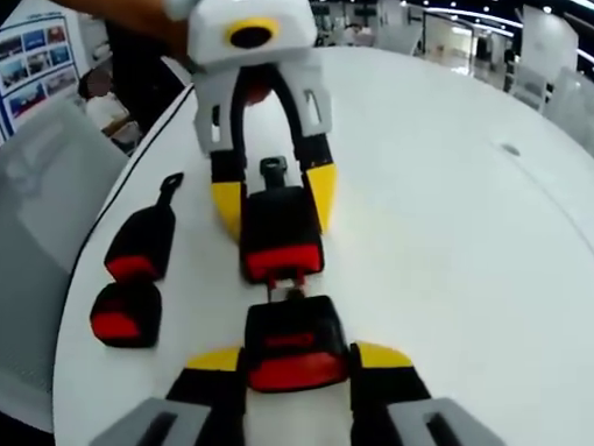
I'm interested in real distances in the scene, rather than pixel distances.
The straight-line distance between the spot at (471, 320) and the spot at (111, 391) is 245 millimetres.
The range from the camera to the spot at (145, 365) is 117 millimetres.
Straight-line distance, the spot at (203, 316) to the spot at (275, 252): 66 millimetres.
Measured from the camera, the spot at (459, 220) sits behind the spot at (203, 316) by 33 millimetres.
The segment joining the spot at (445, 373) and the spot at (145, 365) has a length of 185 millimetres.
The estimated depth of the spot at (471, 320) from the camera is 117 millimetres.
